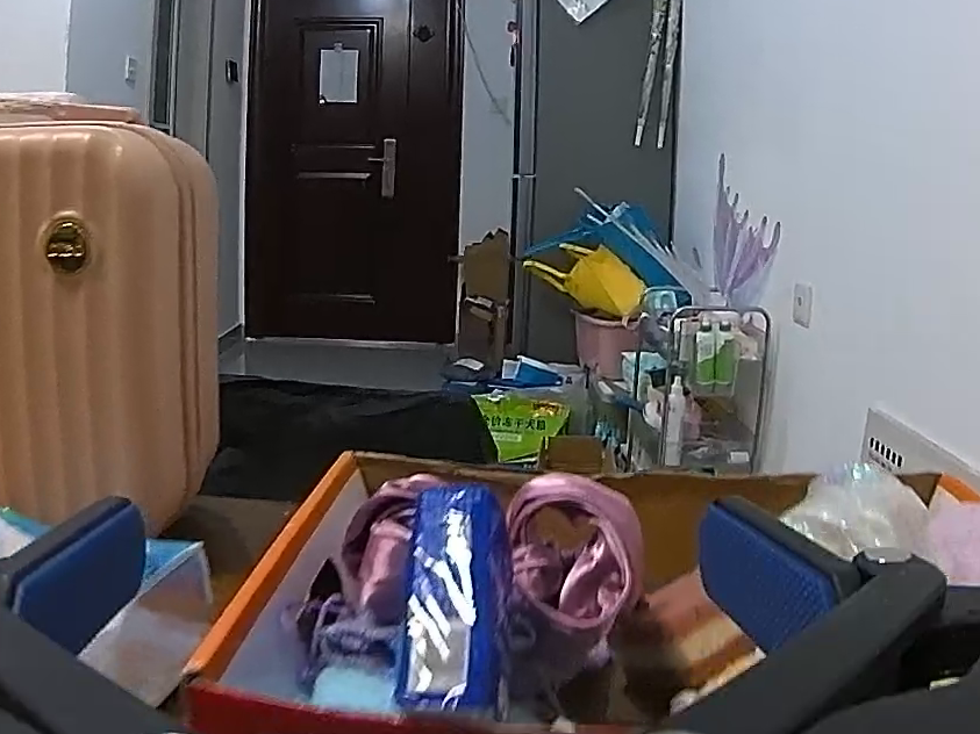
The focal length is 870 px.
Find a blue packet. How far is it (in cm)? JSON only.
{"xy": [451, 666], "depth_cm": 21.2}
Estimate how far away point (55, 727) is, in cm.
6.2
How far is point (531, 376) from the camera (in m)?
2.801
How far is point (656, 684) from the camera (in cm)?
28.8
